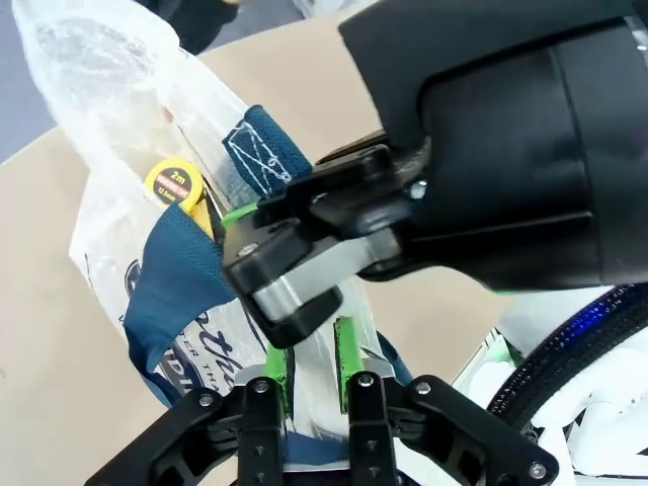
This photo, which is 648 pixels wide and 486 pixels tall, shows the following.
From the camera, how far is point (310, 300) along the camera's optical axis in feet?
0.278

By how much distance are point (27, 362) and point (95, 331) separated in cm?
9.3

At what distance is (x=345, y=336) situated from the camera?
0.134 m

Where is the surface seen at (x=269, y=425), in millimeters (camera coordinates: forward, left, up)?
(88, 14, -46)

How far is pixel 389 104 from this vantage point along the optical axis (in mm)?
75

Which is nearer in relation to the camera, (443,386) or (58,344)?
(443,386)

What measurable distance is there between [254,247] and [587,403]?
0.712m

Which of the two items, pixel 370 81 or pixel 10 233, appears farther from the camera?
pixel 10 233

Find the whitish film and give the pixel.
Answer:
(312, 380)

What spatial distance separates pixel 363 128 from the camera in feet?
1.650

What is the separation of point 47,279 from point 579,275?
1.388 ft

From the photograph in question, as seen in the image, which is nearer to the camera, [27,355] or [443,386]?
[443,386]

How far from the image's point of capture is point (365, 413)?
0.296 ft

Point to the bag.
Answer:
[112, 122]

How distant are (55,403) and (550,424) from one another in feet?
2.665

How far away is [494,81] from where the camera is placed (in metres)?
0.057

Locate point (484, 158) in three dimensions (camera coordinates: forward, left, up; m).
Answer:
(0.062, -0.030, 0.017)

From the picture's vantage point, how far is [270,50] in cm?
44.6

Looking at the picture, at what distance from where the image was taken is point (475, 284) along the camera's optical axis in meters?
0.581
